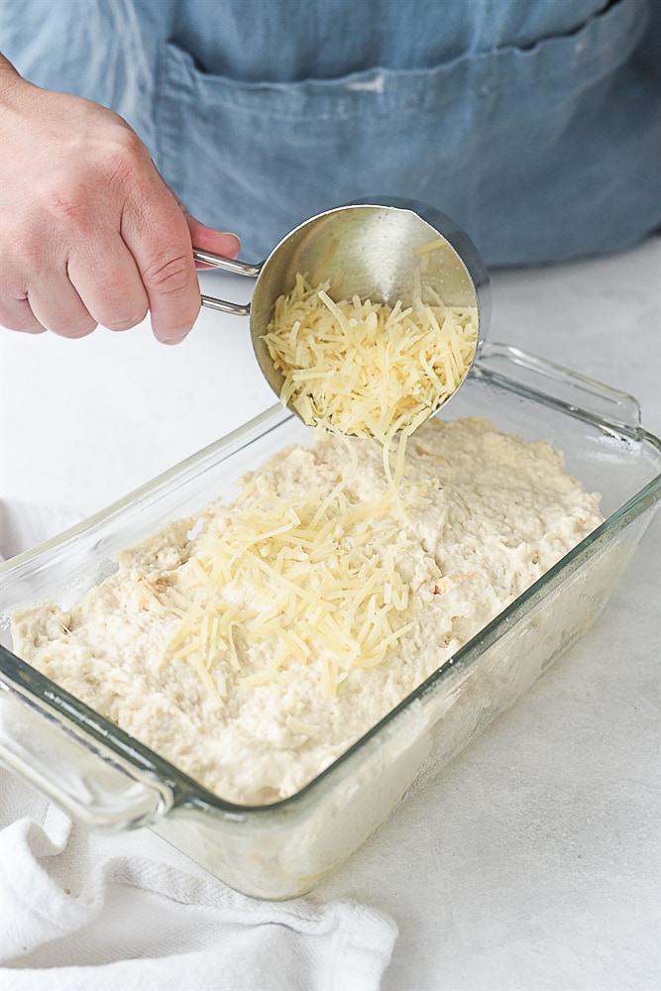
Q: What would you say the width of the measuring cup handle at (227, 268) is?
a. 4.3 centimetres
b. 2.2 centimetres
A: b
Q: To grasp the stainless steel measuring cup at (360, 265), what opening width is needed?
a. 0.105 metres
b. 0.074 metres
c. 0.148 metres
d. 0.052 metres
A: b
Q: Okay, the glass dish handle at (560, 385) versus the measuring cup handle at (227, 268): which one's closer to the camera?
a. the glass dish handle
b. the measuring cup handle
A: b
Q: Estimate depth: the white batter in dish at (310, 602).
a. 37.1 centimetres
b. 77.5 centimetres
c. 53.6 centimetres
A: c
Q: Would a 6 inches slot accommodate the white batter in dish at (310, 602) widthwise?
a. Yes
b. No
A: a
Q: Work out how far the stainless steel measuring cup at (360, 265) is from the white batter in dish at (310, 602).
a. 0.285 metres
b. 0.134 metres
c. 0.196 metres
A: b
